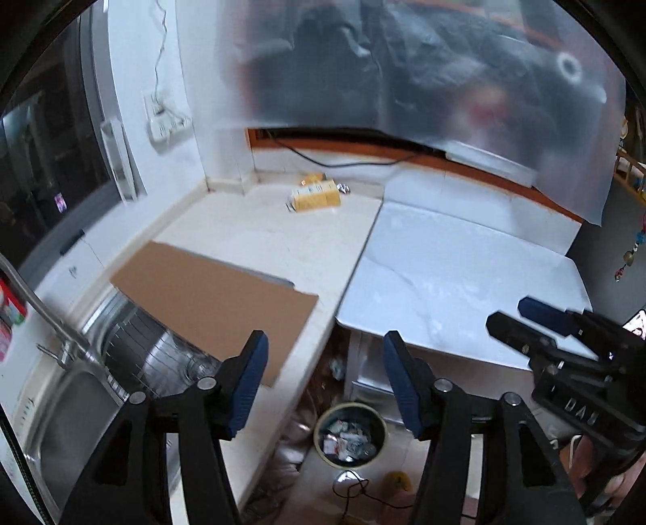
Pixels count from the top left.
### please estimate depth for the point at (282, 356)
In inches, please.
13.0 in

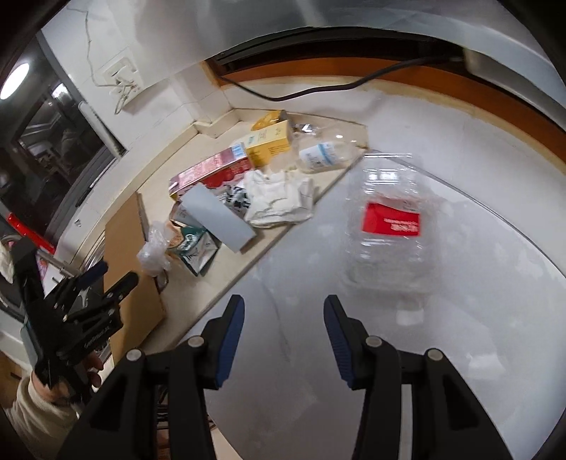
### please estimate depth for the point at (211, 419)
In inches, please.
6.6 in

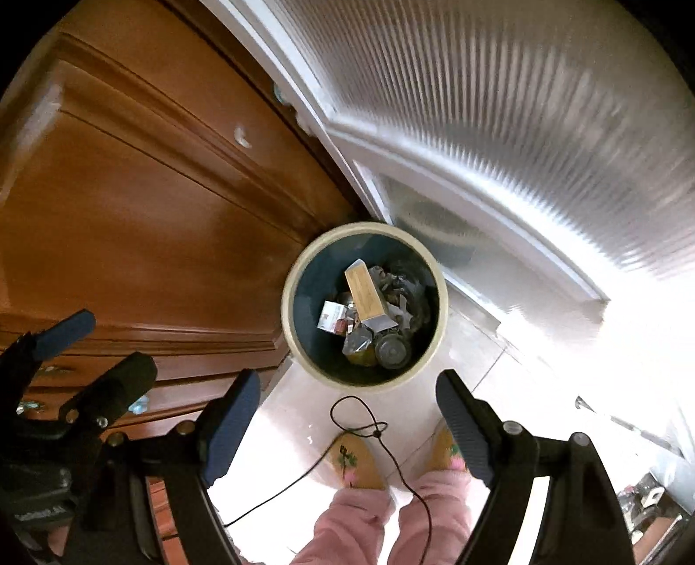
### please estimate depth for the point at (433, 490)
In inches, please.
14.6 in

